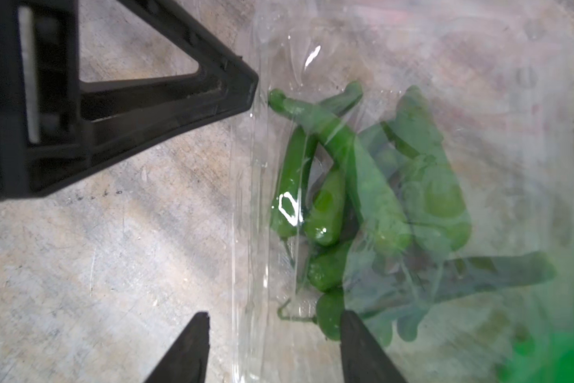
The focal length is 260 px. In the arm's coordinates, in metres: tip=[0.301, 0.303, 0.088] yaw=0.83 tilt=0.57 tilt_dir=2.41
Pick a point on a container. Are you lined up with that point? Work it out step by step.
Container: pixel (476, 49)
Spot straight below the gripper: (276, 278)
Error right in the picture ≈ 0.135 m
Error up in the picture ≈ 0.144 m
Picture right, in the arm's axes = (cos(yaw), sin(yaw)) = (cos(0.83), sin(0.83)) = (0.675, 0.738)
Picture up, in the arm's axes = (-sin(yaw), cos(yaw)) = (-0.738, 0.675)
Move = error right * picture right + error up * picture up = 0.135 * (0.675, 0.738) + 0.144 * (-0.738, 0.675) = (-0.015, 0.197) m
Goal = tip + move = (0.301, 0.303) + (-0.015, 0.197) = (0.286, 0.500) m
Distance to move = sqrt((-0.015)^2 + 0.197^2) = 0.198 m
Lined up (within 0.02 m)? 0.198 >= 0.02, so no
